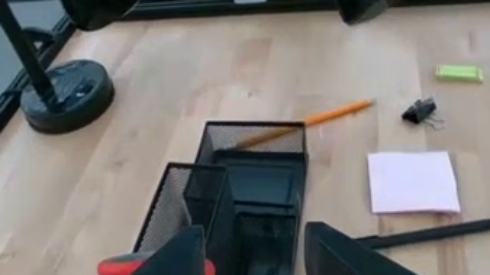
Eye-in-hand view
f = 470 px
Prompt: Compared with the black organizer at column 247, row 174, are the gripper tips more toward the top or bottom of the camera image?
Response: The gripper tips are nearer the bottom of the camera image than the black organizer at column 247, row 174.

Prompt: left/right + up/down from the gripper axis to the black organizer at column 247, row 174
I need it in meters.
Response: Shift 0.031 m right and 0.132 m down.

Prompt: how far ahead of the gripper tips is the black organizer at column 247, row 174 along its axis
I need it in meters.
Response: Around 0.365 m forward.

